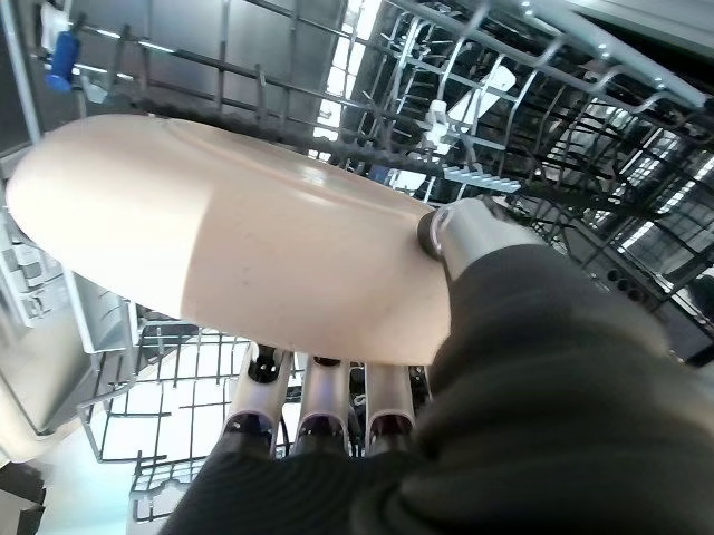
Of the surface at (x=119, y=346) and the surface at (x=509, y=81), which lies nearer to the camera?
Options: the surface at (x=509, y=81) | the surface at (x=119, y=346)
the surface at (x=509, y=81)

Give me the depth of the surface at (x=478, y=97).
Options: 26.2 cm | 13.8 cm
26.2 cm

What's the distance to the surface at (x=667, y=80) from the camera position?
Options: 12.7 cm | 20.3 cm | 7.9 cm | 32.5 cm
12.7 cm

How far is the surface at (x=493, y=96) from the surface at (x=119, y=346)?
Options: 57.6 cm | 25.6 cm | 38.4 cm
38.4 cm

distance camera the surface at (x=493, y=96)
Options: 10.7 cm | 27.3 cm | 17.1 cm
27.3 cm

Please report the distance between the lens and the surface at (x=132, y=342).
Options: 20.4 cm | 28.7 cm | 40.4 cm | 56.8 cm
28.7 cm

